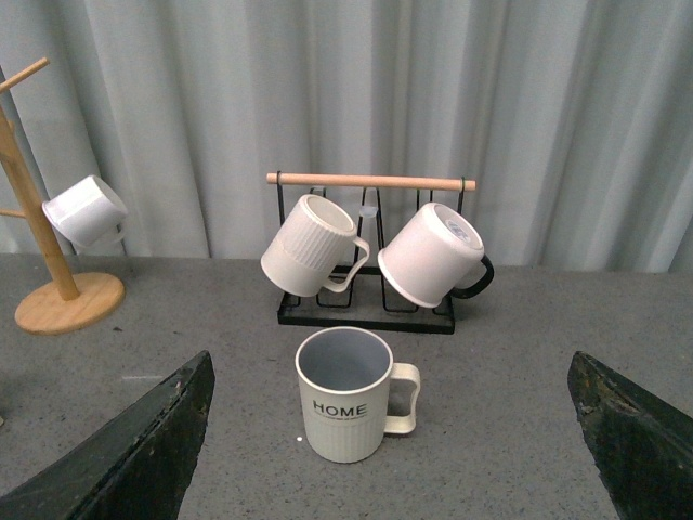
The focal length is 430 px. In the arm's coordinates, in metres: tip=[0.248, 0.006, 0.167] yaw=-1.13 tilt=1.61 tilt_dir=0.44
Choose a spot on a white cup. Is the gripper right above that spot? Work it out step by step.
White cup: at (306, 249)
Spot straight below the gripper: below the picture
Error right in the picture: about -0.058 m
Error up in the picture: about 0.356 m
Picture right, in the arm's axes = (cos(yaw), sin(yaw)) = (cos(-1.13), sin(-1.13)) = (0.427, -0.904)
Picture up, in the arm's axes = (-sin(yaw), cos(yaw)) = (0.904, 0.427)
Move = error right * picture right + error up * picture up = -0.058 * (0.427, -0.904) + 0.356 * (0.904, 0.427) = (0.297, 0.204) m
Goal = tip + move = (0.248, 0.006) + (0.297, 0.204) = (0.545, 0.210) m
Length of the move = sqrt(0.297^2 + 0.204^2) = 0.360 m
Lined up (within 0.02 m)? 0.360 >= 0.02, so no
